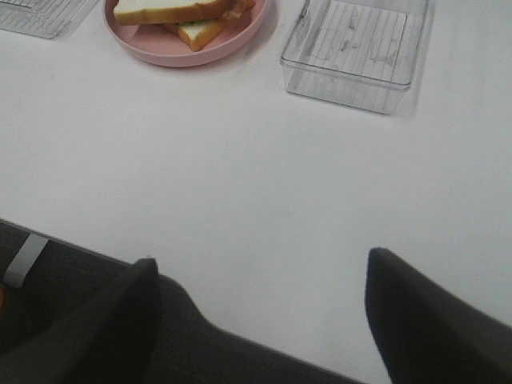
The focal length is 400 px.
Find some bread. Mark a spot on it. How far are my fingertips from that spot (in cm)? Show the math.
Where the fingertips would meet: pixel (257, 281), depth ≈ 12.0 cm
Bread: pixel (130, 12), depth ≈ 45.5 cm
Forward = object depth - fingertip depth = 45.5 - 12.0 = 33.5 cm
Right of the fingertips ≈ -14.2 cm
Down from the fingertips ≈ -21.7 cm
Straight-line distance = √(forward² + right² + down²) = √(33.5² + (-14.2)² + (-21.7)²) = 42.4 cm
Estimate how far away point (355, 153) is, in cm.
40.3
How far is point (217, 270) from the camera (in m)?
0.346
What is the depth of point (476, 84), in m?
0.445
